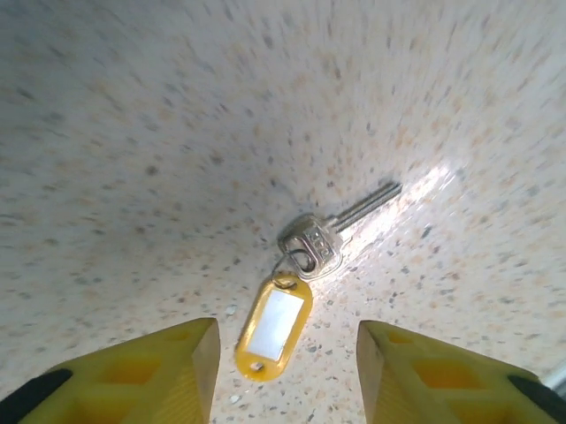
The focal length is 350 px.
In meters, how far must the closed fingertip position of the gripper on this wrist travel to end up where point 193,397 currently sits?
0.03

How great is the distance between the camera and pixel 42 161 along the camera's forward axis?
4.79 inches

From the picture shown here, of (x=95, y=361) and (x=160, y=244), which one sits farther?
(x=160, y=244)

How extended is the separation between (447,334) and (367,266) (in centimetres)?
5.0

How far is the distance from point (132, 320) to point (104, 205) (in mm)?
47

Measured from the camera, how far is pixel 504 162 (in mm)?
138

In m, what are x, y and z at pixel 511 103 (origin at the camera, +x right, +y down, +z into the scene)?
(0.090, -0.042, 0.134)

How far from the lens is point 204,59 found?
12.0 cm

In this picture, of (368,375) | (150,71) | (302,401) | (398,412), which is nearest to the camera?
(398,412)

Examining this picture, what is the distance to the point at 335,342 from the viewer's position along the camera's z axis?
0.480 feet

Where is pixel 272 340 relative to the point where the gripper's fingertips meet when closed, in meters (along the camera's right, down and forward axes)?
(-0.005, 0.019, 0.050)

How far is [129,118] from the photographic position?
122mm

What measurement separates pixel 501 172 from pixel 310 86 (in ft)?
0.28

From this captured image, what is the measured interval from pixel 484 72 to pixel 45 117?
0.16 meters

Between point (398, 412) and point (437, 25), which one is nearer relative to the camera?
point (398, 412)

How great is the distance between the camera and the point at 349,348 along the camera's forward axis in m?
0.15

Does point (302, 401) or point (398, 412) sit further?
point (302, 401)

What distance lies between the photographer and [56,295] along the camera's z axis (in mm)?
131

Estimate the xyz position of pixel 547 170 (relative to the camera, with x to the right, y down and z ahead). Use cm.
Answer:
(10.9, -1.7, 14.0)

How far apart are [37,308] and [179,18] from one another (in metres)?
0.12

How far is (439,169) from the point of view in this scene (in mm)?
136

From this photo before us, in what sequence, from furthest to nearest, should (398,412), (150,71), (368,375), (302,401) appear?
(302,401) > (150,71) > (368,375) > (398,412)

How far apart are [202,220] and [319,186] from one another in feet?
0.15

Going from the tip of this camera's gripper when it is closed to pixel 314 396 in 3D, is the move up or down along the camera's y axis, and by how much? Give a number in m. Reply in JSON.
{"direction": "down", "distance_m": 0.047}

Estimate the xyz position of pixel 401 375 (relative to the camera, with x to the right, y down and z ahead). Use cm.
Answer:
(2.2, 3.0, 6.3)

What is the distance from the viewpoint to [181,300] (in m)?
0.14

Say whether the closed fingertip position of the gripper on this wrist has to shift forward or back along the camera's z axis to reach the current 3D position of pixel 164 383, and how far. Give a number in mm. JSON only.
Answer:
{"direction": "back", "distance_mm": 32}
